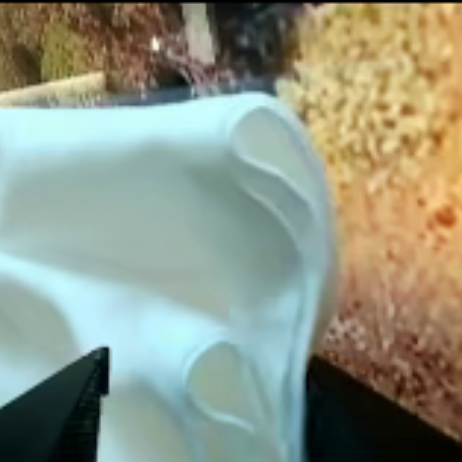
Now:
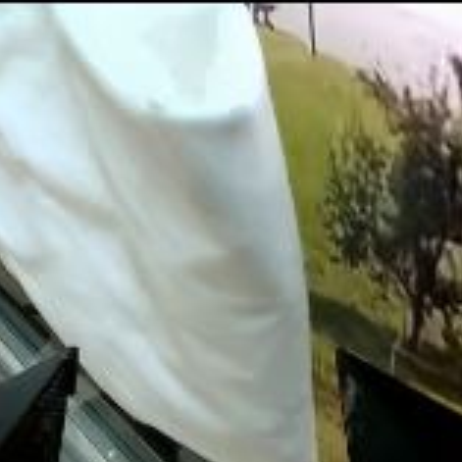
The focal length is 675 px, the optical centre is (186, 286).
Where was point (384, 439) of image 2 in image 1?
on the gripper
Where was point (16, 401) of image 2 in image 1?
on the gripper
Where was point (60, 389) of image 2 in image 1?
on the gripper
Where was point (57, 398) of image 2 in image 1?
on the gripper
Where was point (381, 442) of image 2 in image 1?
on the gripper
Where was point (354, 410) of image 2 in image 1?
on the gripper
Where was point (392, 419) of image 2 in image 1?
on the gripper
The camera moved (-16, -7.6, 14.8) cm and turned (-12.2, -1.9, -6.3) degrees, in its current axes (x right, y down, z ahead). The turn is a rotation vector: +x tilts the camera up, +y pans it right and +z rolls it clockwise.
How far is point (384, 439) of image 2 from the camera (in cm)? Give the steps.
Match in image 1: it moves with the camera, so can't triangulate
Estimated depth: about 13.3 cm
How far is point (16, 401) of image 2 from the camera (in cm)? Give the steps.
Match in image 1: it moves with the camera, so can't triangulate
Estimated depth: about 13.3 cm
